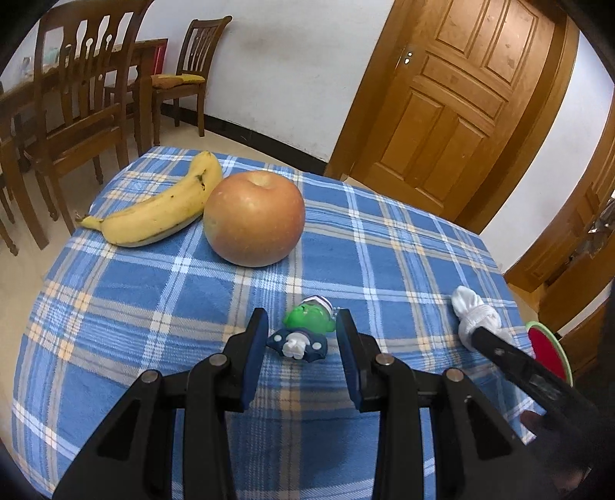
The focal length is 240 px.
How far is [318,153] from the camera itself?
132.3 centimetres

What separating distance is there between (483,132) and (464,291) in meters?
1.362

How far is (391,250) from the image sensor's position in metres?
0.238

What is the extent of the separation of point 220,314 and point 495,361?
0.204m

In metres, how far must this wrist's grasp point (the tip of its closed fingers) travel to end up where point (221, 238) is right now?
0.068

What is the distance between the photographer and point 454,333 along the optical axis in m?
0.187

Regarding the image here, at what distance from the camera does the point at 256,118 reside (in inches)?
52.63

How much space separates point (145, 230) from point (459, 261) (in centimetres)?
35.1

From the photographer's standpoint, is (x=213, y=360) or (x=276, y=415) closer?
(x=213, y=360)

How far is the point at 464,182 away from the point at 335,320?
1.504 meters

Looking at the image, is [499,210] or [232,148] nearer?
[499,210]

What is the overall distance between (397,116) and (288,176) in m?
1.298

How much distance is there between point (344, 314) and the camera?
11.3cm

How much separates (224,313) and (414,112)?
58.09 inches

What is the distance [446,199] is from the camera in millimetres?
1297

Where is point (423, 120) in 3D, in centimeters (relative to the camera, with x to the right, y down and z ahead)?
(70.3, -79.3, 110.1)

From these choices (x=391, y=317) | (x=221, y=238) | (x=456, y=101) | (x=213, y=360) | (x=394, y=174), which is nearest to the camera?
(x=213, y=360)

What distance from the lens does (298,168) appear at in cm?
143.4

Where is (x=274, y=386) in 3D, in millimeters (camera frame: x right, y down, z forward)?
(-18, 76, 121)

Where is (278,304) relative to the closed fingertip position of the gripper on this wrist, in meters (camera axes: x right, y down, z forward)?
(-0.018, -0.001, 0.030)

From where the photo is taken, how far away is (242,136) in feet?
4.782

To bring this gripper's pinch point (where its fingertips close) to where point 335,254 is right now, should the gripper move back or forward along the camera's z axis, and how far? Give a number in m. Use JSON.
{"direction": "forward", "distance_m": 0.079}

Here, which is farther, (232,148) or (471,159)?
(232,148)

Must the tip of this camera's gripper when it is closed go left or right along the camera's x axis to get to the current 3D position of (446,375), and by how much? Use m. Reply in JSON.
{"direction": "right", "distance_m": 0.050}

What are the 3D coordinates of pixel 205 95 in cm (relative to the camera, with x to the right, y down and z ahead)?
(-73.2, -117.0, 134.4)

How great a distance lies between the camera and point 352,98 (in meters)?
1.027

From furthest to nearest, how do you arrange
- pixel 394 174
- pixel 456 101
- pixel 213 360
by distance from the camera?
pixel 394 174 → pixel 456 101 → pixel 213 360
